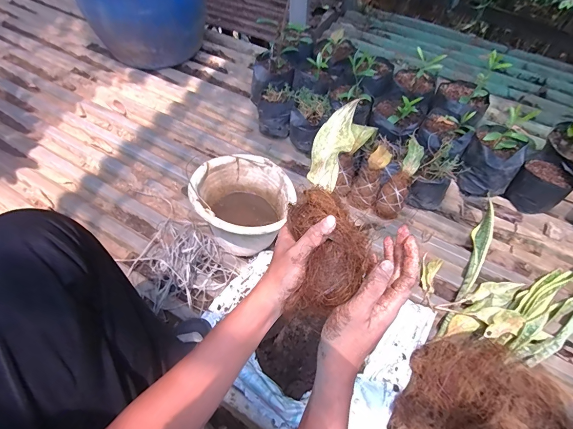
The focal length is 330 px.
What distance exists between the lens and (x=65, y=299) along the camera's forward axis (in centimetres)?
36.8

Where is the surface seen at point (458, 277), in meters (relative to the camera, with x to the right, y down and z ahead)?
(0.433, 0.158, 0.836)

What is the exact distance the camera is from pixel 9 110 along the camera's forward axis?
46.75 inches

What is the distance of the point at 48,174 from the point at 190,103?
52.2cm

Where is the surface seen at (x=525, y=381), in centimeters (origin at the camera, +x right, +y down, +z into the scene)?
(42.6, 29.8, 59.2)

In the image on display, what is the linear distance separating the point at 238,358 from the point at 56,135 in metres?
1.087

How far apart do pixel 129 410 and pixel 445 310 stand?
26.94 inches

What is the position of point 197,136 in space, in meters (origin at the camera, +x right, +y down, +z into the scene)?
(-0.300, -0.264, 1.128)

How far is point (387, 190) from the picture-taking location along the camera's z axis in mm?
904

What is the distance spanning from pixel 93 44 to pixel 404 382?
166.7 centimetres

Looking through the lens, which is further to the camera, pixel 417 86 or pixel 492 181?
pixel 417 86

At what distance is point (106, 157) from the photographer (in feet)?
3.452

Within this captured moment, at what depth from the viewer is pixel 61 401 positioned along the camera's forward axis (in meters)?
0.363

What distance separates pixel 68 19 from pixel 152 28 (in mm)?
739

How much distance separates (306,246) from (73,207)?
843 millimetres

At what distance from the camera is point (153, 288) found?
31.33 inches

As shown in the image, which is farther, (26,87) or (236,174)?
(26,87)

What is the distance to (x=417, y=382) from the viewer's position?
2.074 feet

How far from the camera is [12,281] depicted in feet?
1.160

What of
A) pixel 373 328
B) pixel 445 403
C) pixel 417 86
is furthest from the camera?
pixel 417 86

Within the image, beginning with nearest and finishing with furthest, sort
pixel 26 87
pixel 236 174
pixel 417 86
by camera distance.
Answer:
1. pixel 236 174
2. pixel 417 86
3. pixel 26 87

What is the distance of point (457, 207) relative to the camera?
38.25 inches

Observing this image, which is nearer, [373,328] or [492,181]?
[373,328]
